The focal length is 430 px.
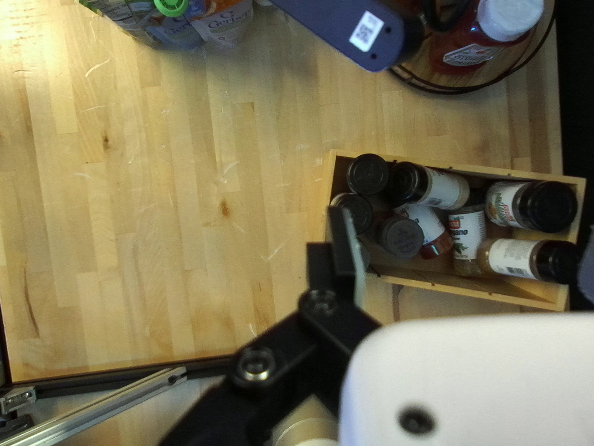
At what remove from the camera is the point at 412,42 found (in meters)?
0.222

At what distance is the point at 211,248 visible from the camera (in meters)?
0.576

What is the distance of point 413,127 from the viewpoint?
57.7 centimetres

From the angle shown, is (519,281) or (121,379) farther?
(121,379)

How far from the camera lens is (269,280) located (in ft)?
1.918

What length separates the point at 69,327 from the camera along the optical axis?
0.575 metres

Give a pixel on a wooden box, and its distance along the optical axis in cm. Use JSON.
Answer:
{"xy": [477, 293], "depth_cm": 49.2}

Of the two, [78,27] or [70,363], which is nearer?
[78,27]

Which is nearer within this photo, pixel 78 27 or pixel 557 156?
pixel 78 27

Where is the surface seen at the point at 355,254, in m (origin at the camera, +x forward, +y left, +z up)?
(0.134, -0.018, -0.010)

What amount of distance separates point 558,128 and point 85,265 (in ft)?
2.164

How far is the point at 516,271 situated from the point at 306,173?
10.84 inches

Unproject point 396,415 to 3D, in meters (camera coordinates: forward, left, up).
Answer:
(0.074, -0.017, -0.032)

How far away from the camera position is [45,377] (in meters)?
0.580

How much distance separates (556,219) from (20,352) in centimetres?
67.2

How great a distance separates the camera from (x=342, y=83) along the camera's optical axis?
22.29 inches

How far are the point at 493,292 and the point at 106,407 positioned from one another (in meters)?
0.460

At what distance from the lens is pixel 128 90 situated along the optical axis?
552 millimetres
